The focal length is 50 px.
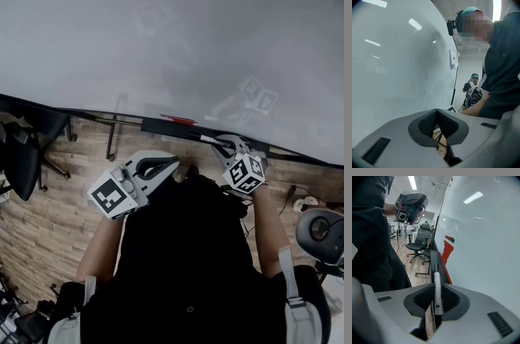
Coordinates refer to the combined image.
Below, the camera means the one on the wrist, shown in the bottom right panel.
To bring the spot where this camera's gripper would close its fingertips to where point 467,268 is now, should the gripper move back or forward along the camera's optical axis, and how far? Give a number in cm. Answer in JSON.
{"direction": "back", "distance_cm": 2.9}

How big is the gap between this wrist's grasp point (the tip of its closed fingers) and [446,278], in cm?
5.6

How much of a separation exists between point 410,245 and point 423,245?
370mm

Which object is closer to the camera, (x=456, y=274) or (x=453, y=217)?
(x=456, y=274)

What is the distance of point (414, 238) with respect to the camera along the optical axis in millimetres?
1649

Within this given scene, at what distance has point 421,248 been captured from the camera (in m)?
1.267

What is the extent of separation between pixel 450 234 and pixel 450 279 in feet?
0.490

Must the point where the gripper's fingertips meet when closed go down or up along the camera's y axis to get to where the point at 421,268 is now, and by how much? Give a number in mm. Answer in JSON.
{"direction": "down", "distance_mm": 172}

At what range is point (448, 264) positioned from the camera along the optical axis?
15.3 centimetres

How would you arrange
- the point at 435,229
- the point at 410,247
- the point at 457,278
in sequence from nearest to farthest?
the point at 457,278 → the point at 435,229 → the point at 410,247

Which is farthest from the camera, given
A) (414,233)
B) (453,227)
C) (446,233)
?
(414,233)

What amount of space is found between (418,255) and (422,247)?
1.212 ft

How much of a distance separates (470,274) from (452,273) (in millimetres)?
57

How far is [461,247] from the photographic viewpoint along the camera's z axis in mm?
103

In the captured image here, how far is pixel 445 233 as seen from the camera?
0.723ft

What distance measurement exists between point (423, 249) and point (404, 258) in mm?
749

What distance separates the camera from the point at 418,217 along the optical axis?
0.486ft

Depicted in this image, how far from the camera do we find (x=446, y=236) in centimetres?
19.7

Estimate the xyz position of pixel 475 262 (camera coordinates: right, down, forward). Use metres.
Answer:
(0.061, 0.003, 0.065)

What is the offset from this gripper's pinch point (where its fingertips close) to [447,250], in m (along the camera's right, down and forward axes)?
(0.041, -0.087, 0.069)

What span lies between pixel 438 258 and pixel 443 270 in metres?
0.091

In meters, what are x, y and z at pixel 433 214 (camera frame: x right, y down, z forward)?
(-0.227, -3.287, 2.860)

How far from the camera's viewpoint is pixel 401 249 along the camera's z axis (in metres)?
1.976

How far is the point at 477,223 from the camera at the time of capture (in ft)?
0.187

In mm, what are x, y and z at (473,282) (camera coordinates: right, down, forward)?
(58, 36, 62)

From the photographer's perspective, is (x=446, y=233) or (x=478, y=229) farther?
(x=446, y=233)

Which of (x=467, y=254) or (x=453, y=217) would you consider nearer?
(x=467, y=254)
